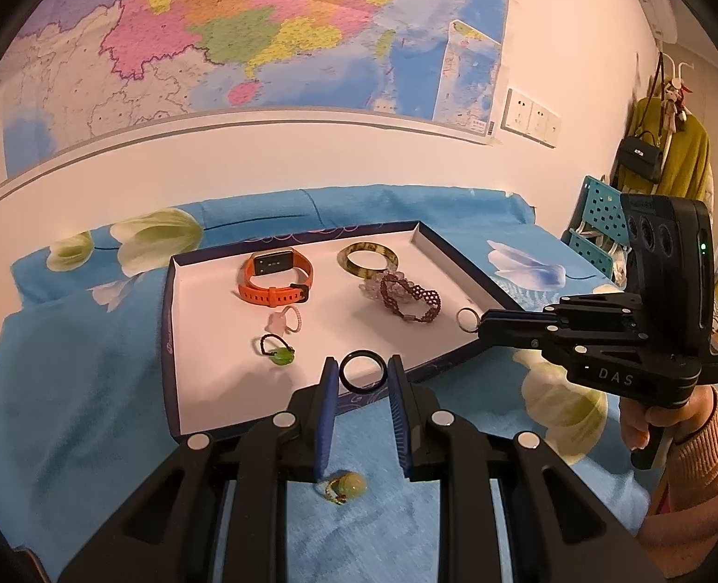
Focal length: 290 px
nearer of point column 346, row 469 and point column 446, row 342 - Point column 346, row 469.
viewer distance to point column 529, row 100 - 0.410 meters.
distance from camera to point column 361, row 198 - 0.388 meters.
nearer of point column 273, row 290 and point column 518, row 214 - Point column 273, row 290.
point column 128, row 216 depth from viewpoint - 0.259 meters.
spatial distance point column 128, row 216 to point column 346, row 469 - 0.360 meters.
